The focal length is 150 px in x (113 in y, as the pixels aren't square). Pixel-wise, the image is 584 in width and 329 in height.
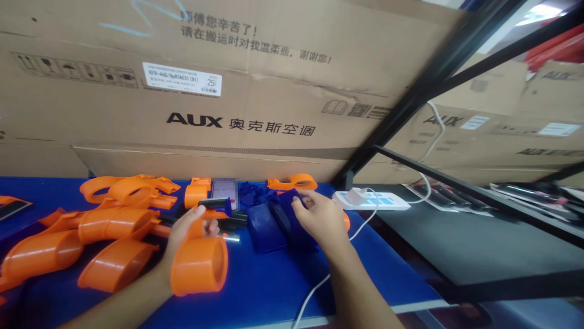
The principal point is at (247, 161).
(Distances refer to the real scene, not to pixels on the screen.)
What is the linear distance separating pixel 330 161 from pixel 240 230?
40.2 cm

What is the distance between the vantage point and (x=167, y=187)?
0.428 meters

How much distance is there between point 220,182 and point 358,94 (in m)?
0.505

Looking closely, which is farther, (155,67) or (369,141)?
(369,141)

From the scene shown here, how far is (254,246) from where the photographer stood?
0.311m

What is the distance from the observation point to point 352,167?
510mm

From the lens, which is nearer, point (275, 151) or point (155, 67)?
point (155, 67)

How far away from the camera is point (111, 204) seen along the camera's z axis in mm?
334

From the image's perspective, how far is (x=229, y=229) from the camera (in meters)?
0.341

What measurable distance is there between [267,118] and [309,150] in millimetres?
198

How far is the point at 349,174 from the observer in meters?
0.525

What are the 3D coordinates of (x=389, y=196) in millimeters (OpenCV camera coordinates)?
(496, 162, 509)

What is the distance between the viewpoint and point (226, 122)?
37.2 cm

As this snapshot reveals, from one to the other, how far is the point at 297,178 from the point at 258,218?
224 mm

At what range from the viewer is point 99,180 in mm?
371

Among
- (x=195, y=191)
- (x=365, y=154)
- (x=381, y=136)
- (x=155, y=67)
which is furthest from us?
(x=365, y=154)

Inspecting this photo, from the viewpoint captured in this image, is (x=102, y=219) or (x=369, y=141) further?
(x=369, y=141)

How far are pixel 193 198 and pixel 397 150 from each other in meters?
0.672

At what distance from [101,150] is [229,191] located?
1.291 ft

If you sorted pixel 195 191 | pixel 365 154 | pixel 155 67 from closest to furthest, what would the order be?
1. pixel 155 67
2. pixel 195 191
3. pixel 365 154

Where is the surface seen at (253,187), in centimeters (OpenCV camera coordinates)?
(2.1, 11.5, 48.5)

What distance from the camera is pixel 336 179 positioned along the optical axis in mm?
553

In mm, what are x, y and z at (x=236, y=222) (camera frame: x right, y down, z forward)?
(-27, 197, 353)
